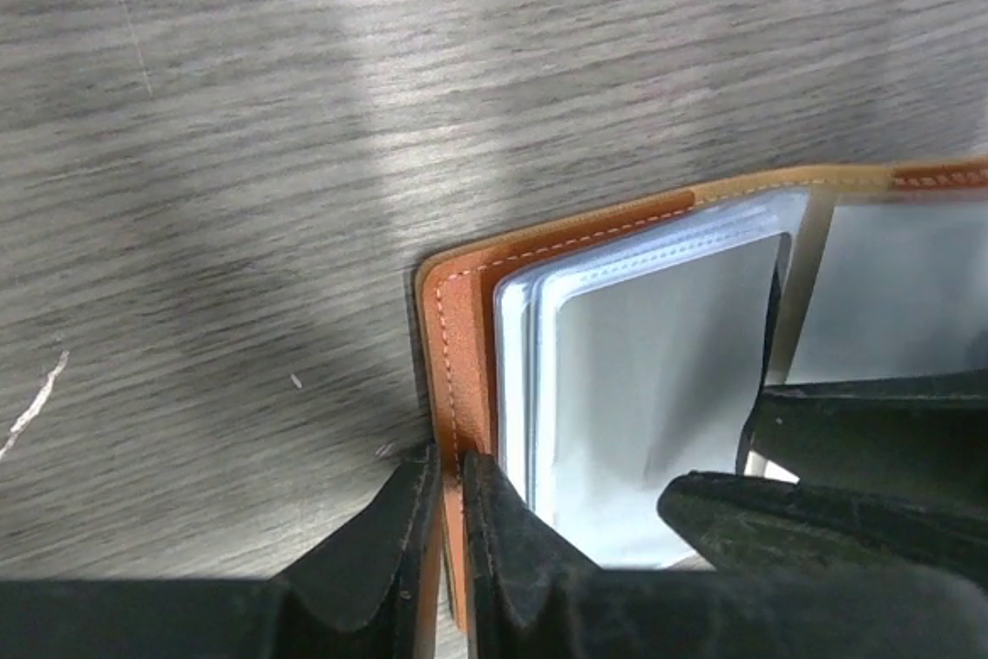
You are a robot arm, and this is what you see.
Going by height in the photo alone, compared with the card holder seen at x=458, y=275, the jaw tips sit lower.
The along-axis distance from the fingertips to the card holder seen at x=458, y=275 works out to 0.5 inches.
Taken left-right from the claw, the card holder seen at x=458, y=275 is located 0.1 inches to the right.
